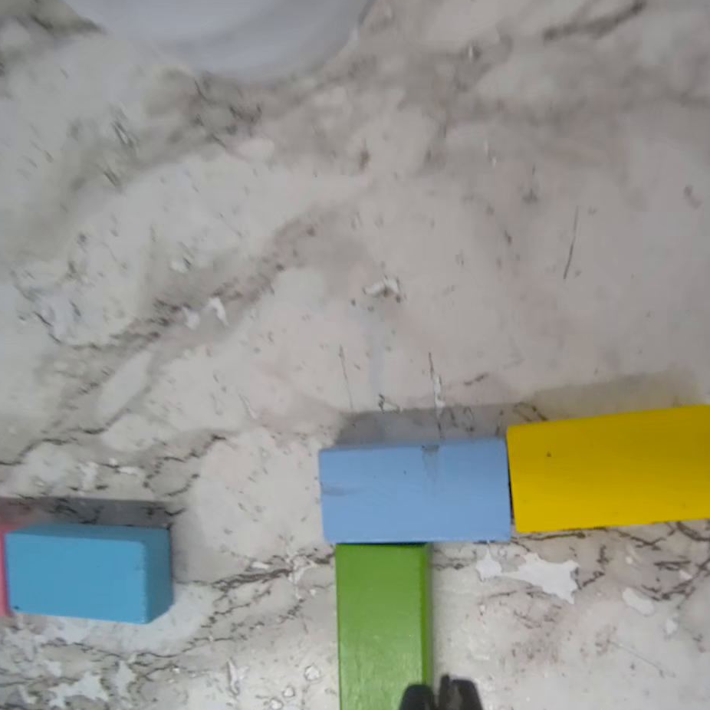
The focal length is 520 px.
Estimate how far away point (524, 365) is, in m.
0.167
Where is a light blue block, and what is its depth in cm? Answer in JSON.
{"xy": [414, 491], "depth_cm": 16.1}
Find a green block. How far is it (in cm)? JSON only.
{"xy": [383, 603], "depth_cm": 16.5}
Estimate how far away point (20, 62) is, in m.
0.189
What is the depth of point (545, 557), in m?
0.170
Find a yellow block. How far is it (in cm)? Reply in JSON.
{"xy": [623, 469], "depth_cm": 15.0}
